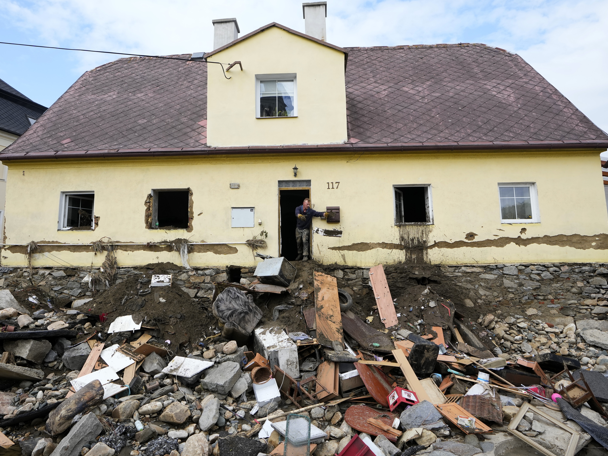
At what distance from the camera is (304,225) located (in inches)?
336

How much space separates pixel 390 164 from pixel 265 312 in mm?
4473

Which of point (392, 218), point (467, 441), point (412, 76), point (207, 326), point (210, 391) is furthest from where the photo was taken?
point (412, 76)

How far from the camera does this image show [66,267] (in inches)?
340

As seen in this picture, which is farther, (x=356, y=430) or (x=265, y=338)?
(x=265, y=338)

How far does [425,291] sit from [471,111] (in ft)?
16.4

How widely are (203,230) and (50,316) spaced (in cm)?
335

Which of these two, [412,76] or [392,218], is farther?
[412,76]

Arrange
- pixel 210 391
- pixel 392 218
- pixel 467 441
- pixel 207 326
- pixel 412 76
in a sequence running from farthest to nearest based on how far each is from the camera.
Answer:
pixel 412 76
pixel 392 218
pixel 207 326
pixel 210 391
pixel 467 441

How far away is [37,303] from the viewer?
297 inches

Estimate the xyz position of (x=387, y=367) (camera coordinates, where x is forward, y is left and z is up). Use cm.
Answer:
(577, -130, -216)

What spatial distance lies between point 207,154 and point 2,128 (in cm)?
1619

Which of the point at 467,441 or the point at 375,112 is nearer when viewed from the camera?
the point at 467,441

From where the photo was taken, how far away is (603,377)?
218 inches

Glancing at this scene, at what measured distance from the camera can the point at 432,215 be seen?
8557 mm

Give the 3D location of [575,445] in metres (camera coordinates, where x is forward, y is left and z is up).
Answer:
(4.20, -3.05, -2.45)

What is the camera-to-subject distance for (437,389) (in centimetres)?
531

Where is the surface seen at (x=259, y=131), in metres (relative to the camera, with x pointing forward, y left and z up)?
(8.82, 1.05, 2.28)

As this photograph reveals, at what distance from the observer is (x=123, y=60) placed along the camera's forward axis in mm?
12531

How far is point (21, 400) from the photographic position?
5.04 metres

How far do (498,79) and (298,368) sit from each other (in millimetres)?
9982

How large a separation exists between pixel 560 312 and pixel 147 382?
8230 millimetres

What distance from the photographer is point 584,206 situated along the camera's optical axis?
27.6 feet
